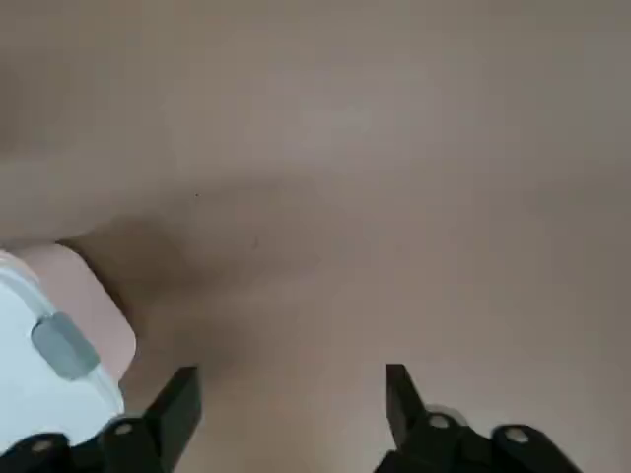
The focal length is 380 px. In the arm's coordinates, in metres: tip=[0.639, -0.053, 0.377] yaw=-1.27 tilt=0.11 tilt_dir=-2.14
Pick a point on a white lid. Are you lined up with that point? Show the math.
White lid: at (40, 401)
Spot straight below the gripper: (291, 224)
Gap right in the picture ~ -0.251 m
Gap up in the picture ~ -0.146 m
Picture right, in the arm's axes = (cos(yaw), sin(yaw)) = (cos(-1.27), sin(-1.27)) = (0.296, -0.955)
Picture up, in the arm's axes = (-sin(yaw), cos(yaw)) = (0.955, 0.296)
Move = gap right * picture right + gap up * picture up = -0.251 * (0.296, -0.955) + (-0.146) * (0.955, 0.296) = (-0.214, 0.196) m
New position = tip + move = (0.639, -0.053) + (-0.214, 0.196) = (0.425, 0.143) m
Distance to move = sqrt((-0.214)**2 + 0.196**2) = 0.290 m
Lined up (within 0.02 m)? 0.290 >= 0.02, so no
